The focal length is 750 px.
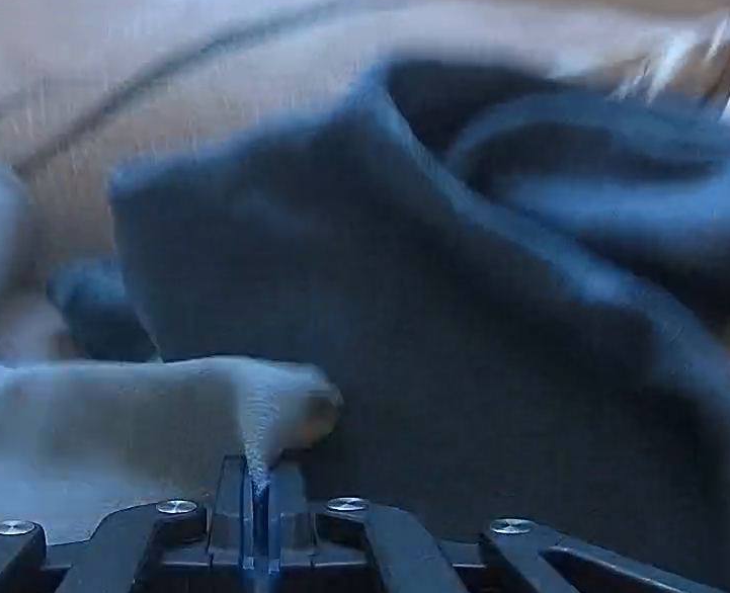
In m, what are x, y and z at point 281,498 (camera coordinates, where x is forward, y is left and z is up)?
(0.108, 0.012, -0.030)

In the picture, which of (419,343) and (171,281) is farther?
(171,281)

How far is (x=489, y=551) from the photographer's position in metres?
0.087

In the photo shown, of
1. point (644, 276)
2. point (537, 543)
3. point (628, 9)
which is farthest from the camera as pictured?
point (628, 9)

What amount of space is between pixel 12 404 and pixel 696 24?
68.6 centimetres

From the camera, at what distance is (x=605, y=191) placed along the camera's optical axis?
0.175 meters

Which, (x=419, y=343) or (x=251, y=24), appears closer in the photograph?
(x=419, y=343)

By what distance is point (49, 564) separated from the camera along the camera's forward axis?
79 mm

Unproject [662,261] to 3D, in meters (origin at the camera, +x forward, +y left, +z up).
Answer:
(0.156, -0.065, 0.007)

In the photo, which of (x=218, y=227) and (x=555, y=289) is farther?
(x=218, y=227)

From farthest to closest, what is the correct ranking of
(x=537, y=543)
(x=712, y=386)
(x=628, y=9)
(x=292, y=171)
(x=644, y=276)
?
(x=628, y=9) → (x=292, y=171) → (x=644, y=276) → (x=712, y=386) → (x=537, y=543)

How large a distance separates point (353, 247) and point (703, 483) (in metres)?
0.092

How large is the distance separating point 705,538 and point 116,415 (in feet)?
0.424

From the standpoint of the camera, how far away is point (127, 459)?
164 millimetres

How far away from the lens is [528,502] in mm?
150

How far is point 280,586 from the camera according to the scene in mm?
91

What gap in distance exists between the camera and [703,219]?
15.5cm

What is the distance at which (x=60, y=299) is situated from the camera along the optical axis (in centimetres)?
29.3

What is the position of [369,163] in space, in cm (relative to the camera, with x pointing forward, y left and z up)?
(16.9, -0.1, 3.0)

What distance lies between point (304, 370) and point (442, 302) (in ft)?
0.112

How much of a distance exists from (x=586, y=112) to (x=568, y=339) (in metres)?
0.070

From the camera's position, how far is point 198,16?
43.0 centimetres

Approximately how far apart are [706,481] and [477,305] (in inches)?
2.39
